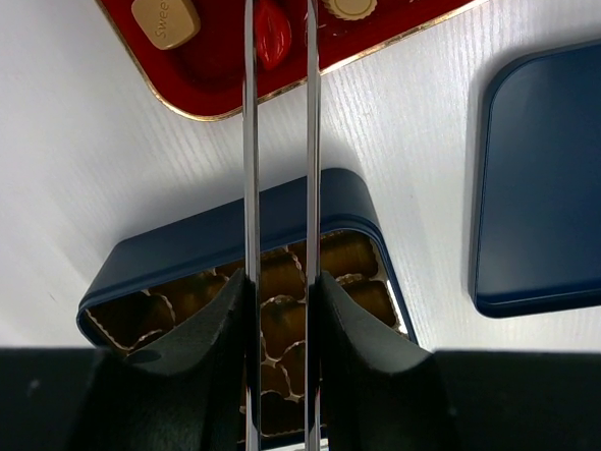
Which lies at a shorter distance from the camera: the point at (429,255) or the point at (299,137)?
point at (299,137)
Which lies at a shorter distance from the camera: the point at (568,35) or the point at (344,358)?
point at (344,358)
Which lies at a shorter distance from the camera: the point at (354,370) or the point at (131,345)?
point at (354,370)
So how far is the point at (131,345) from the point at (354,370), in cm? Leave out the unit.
23.2
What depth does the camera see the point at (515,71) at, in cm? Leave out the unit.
20.6
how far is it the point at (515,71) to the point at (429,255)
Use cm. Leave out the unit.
12.3
